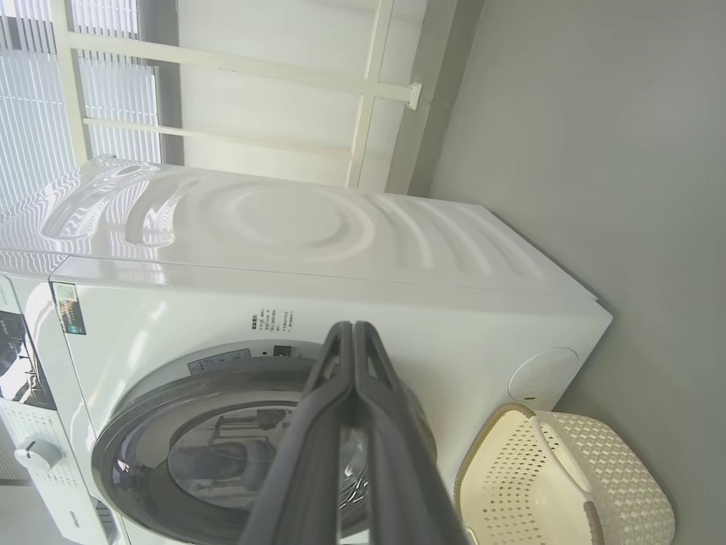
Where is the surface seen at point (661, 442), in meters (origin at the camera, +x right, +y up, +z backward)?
(0.370, -0.210, -0.452)

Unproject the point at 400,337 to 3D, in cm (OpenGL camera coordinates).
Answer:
(4.5, -8.2, -46.4)

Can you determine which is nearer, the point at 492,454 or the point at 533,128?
the point at 492,454

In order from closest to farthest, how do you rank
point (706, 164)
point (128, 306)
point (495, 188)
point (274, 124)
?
point (128, 306) → point (706, 164) → point (495, 188) → point (274, 124)

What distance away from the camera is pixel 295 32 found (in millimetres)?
1129

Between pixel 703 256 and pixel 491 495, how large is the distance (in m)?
0.49

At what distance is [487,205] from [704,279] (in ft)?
1.68

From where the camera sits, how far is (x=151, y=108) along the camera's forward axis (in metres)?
1.15

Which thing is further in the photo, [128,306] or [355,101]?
[355,101]

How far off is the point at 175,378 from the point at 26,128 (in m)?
1.23

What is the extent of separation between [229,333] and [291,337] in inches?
2.83

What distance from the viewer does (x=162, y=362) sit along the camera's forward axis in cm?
42.3

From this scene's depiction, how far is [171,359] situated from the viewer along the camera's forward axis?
1.388 ft

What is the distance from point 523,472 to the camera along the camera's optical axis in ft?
2.06

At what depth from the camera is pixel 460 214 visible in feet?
2.65

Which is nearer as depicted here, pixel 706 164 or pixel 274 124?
pixel 706 164

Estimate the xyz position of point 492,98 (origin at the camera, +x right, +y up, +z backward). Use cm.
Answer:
(30.5, 41.2, -93.0)

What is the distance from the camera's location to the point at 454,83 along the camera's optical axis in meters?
1.09

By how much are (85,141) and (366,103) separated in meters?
0.83

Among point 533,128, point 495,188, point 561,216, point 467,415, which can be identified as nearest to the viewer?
point 467,415

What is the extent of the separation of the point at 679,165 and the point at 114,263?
0.69m

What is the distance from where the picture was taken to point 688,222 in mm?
460

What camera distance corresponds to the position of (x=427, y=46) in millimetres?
1160
